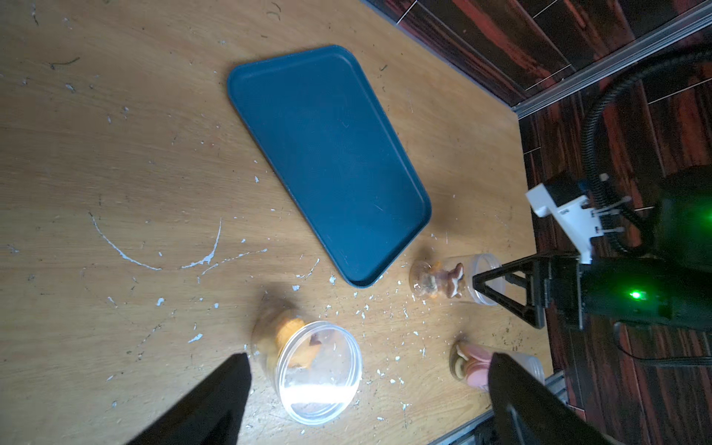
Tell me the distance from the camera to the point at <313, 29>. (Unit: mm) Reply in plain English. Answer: 387 mm, roughly.
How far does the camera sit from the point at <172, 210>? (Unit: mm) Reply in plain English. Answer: Close to 249 mm.
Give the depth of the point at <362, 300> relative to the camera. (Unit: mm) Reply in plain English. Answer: 359 mm or so.
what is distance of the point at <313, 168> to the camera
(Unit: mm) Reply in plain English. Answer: Maybe 345 mm.
